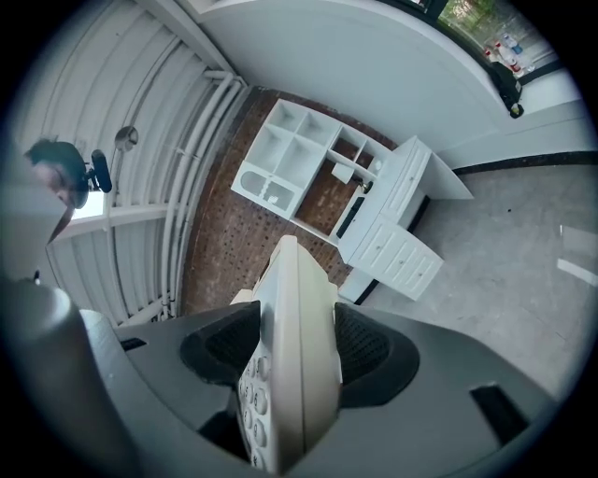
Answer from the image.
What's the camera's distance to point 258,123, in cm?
Around 139.9 centimeters.
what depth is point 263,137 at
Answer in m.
Depth: 1.230 meters.
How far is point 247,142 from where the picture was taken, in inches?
Around 57.6 inches.
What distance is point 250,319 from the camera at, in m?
0.080 meters or so.
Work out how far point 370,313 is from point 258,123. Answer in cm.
I'd say 198.8 centimeters.
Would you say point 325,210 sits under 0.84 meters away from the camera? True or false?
false
